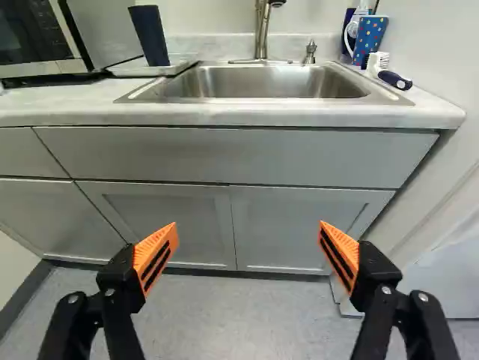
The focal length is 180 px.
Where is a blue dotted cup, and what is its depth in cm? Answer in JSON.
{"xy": [370, 38], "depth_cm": 59.8}
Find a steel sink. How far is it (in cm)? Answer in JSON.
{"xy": [262, 82], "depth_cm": 73.4}
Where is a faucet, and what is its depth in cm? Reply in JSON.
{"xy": [263, 25], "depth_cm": 65.2}
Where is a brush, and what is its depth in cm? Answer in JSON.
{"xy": [394, 79], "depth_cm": 44.5}
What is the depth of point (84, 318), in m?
0.098
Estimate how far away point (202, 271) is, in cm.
97.5
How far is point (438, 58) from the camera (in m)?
0.395
